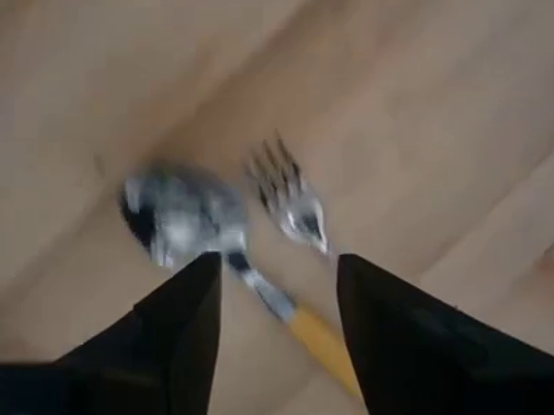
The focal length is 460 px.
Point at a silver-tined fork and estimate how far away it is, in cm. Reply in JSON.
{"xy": [291, 196], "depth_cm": 19.8}
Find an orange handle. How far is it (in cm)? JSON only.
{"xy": [324, 343], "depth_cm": 22.4}
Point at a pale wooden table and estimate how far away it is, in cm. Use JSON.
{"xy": [2, 107], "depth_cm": 15.9}
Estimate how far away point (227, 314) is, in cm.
20.8
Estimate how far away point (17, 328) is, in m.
0.186
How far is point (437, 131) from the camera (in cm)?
20.5
